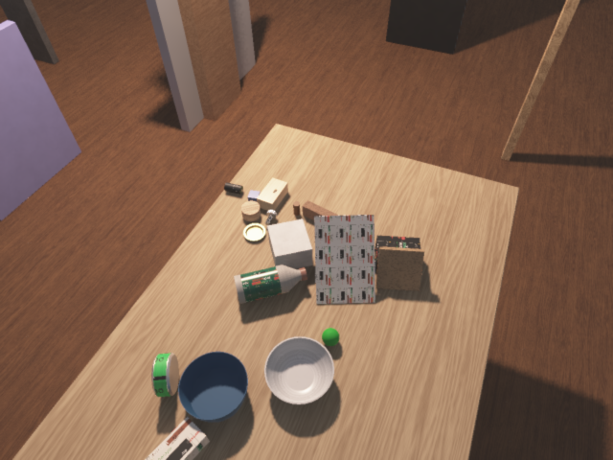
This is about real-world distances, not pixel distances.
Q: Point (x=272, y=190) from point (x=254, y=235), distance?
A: 6 inches
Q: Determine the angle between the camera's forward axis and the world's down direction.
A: 40°
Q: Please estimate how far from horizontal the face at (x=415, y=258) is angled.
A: 58°
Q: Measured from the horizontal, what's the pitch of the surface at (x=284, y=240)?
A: 0°
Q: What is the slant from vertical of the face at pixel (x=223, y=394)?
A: 90°
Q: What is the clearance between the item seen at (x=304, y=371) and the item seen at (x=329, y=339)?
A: 1 inch
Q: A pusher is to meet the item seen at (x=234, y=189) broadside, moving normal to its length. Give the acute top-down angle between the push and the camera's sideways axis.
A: 73°
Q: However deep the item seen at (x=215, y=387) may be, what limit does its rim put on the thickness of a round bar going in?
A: 5 inches
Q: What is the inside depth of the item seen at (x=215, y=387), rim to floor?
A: 2 inches
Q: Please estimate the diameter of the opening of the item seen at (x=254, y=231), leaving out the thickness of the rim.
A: 2 inches
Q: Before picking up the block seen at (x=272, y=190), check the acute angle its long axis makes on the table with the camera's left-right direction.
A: 64°
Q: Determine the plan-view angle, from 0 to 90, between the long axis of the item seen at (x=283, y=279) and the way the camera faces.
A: 75°
